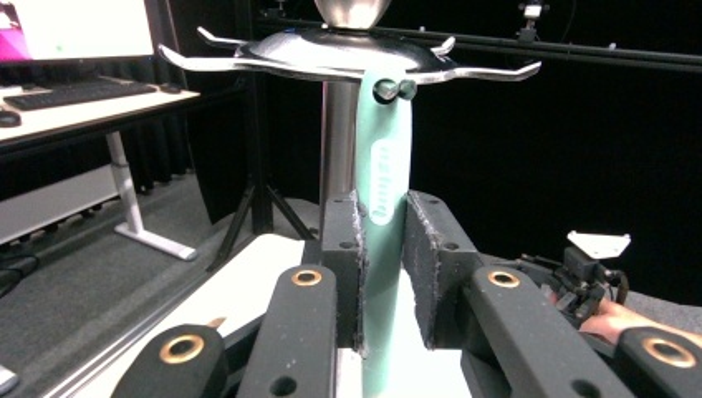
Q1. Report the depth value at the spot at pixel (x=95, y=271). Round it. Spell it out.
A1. One hundred seventy-nine centimetres.

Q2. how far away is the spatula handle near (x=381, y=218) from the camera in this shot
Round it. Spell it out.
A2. Nine centimetres.

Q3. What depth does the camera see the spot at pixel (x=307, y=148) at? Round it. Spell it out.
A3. One hundred eighty-five centimetres.

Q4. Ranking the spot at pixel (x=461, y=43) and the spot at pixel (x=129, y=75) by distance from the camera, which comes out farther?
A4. The spot at pixel (x=129, y=75).

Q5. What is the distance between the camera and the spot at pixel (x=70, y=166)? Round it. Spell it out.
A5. One hundred eighty centimetres.

